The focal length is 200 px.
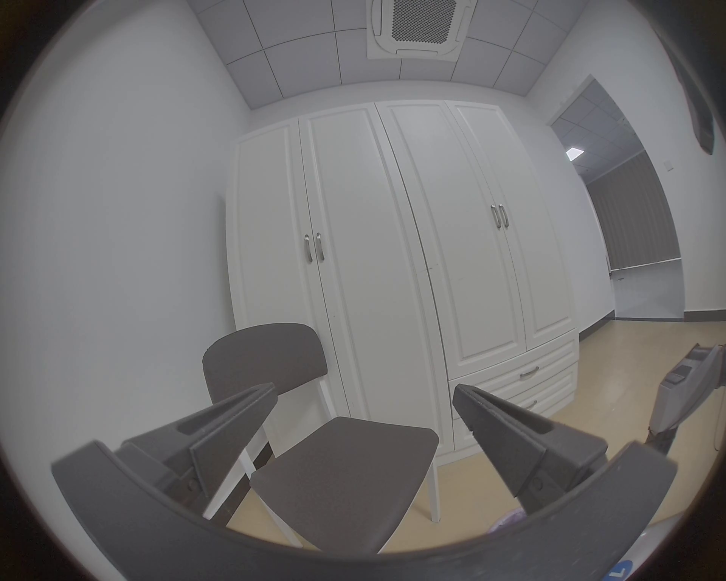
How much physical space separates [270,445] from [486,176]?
1.563 meters

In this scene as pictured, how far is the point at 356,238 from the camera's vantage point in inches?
28.65

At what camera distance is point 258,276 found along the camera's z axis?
0.725 meters

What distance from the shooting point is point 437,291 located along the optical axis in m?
0.711

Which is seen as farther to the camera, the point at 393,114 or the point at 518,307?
the point at 393,114

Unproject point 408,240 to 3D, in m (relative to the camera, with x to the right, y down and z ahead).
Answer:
(0.174, -0.195, 0.724)

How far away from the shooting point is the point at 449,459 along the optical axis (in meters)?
0.671

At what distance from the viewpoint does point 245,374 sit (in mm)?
434

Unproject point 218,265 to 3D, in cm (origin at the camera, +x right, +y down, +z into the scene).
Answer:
(-82.7, -14.8, 96.3)

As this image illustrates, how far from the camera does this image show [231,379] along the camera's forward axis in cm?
39.9

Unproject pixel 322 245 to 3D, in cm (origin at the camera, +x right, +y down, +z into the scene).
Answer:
(-15.5, -17.5, 72.7)

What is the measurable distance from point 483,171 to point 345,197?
0.663 meters

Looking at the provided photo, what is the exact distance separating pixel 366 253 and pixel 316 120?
2.474 feet

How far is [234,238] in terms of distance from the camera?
2.421ft

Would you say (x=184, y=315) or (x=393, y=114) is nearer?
(x=184, y=315)

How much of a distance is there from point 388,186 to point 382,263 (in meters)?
0.326

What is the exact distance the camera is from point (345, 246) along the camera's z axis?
2.384 ft

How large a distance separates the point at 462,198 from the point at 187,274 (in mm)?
1272

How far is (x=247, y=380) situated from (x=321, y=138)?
100.4cm

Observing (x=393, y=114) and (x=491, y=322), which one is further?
(x=393, y=114)

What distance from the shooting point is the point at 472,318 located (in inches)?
27.67
